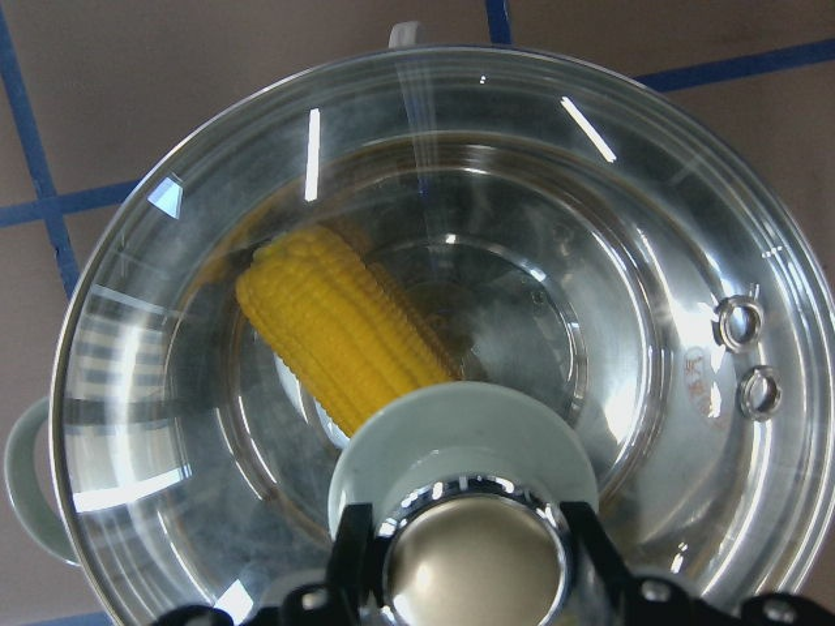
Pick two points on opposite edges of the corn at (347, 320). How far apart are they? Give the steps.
Actual span ≈ 5.2 cm
Edge pixels: (290, 369), (390, 285)
Span in pixels = √((390 - 290)² + (369 - 285)²) = 131 px
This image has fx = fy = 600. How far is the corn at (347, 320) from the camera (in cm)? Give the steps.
Depth = focal length × actual span / span in pixels = 600 × 5.2 / 131 = 23.8 cm
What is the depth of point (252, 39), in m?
0.290
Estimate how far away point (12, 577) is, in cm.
35.0
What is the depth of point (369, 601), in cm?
13.4
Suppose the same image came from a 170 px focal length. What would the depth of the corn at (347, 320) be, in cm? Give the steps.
Depth = focal length × actual span / span in pixels = 170 × 5.2 / 131 = 6.7 cm
